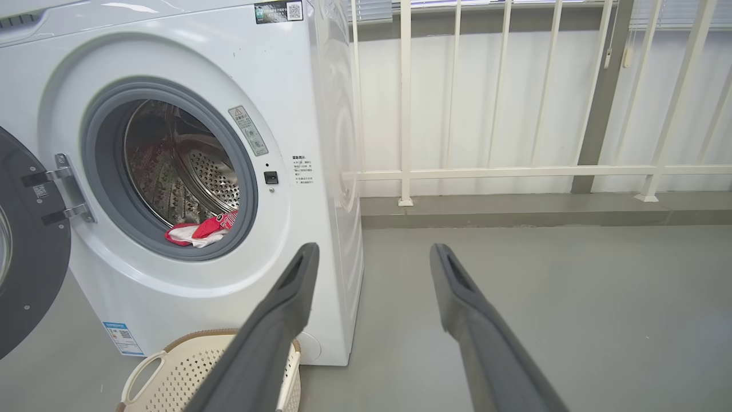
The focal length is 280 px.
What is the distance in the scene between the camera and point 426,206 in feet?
4.009

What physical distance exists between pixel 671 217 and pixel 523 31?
34.88 inches

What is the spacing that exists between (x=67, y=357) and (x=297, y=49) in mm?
984

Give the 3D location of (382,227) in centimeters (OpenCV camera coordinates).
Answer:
(8.3, 9.8, 119.3)

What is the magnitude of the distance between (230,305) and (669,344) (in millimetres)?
952

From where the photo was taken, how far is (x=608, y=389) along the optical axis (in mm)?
510

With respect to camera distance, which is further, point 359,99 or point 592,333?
point 359,99

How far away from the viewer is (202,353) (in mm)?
575

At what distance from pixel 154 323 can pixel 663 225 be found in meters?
1.655

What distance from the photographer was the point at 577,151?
109.7cm

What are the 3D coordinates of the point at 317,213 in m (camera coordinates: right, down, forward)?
(-0.077, 0.016, 0.470)

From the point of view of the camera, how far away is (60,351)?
0.721 metres

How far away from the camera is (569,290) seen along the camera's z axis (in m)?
0.766

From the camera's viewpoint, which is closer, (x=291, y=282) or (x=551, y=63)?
(x=291, y=282)

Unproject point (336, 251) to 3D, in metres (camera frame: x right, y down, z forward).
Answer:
(-0.049, 0.087, 0.518)

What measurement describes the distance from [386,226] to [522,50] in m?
0.835

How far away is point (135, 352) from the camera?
0.644m

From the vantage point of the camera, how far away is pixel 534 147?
111.6 centimetres

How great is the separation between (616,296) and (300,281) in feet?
3.206

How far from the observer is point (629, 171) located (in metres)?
1.062

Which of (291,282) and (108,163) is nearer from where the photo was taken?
(291,282)

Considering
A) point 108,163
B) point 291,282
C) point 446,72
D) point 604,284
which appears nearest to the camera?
point 291,282

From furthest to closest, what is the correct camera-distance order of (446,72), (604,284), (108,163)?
(446,72) > (604,284) > (108,163)
